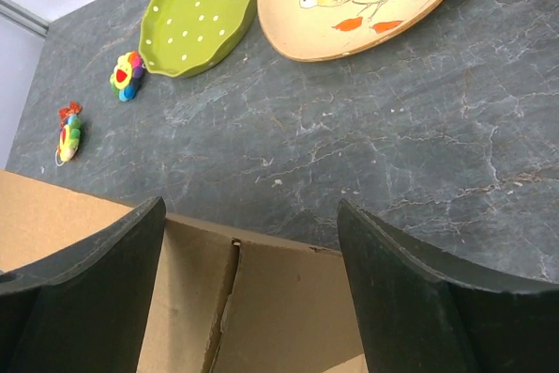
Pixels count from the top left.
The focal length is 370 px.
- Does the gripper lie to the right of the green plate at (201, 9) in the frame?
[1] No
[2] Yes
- 2
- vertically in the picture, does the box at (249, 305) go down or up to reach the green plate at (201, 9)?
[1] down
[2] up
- 2
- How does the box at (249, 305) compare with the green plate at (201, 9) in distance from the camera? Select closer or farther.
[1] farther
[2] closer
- 2
